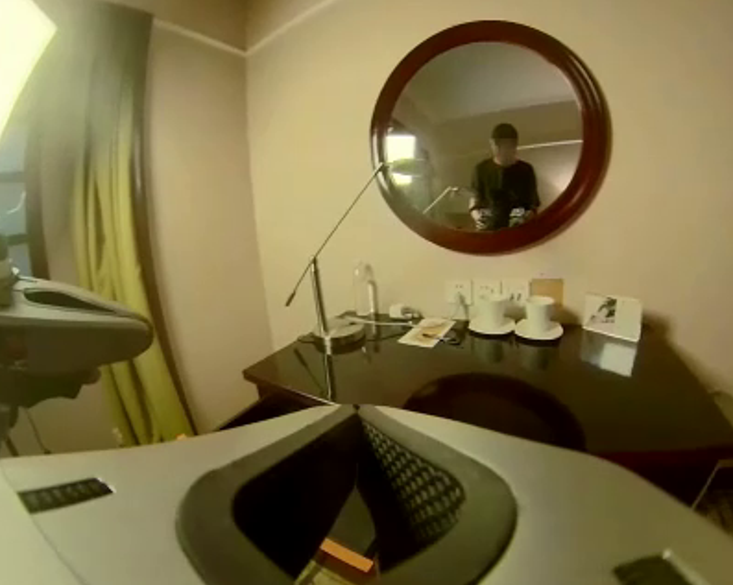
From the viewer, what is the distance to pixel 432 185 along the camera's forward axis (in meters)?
0.91

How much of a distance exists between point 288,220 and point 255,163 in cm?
39.7

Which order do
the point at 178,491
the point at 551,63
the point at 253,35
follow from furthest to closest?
the point at 253,35
the point at 551,63
the point at 178,491

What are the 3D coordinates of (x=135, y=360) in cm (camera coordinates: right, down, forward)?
(-98.9, 31.7, 97.7)

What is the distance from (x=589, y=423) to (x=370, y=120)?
3.695 feet

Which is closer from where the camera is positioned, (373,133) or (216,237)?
(373,133)

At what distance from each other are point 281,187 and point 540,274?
1161 millimetres

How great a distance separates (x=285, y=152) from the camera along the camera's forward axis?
1.20 metres

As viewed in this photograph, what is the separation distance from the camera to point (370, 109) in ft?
3.12

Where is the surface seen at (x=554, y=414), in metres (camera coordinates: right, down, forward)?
(0.351, 0.232, 0.454)

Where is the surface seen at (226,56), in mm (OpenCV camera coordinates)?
(-747, -1265, 1088)

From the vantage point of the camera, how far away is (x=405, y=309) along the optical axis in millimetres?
1037

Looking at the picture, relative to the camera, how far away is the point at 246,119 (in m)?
1.27

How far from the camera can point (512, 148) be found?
754mm

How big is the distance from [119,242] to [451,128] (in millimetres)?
1348

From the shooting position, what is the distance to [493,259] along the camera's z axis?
0.88 m

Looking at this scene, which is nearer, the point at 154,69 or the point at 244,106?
the point at 154,69

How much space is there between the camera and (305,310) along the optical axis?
53.90 inches

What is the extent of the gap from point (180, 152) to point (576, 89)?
153.7 cm

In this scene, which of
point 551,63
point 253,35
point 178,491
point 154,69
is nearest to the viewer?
point 178,491

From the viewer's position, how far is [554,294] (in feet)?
2.63

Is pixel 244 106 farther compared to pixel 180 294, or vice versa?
pixel 244 106

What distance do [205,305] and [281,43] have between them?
1381 mm
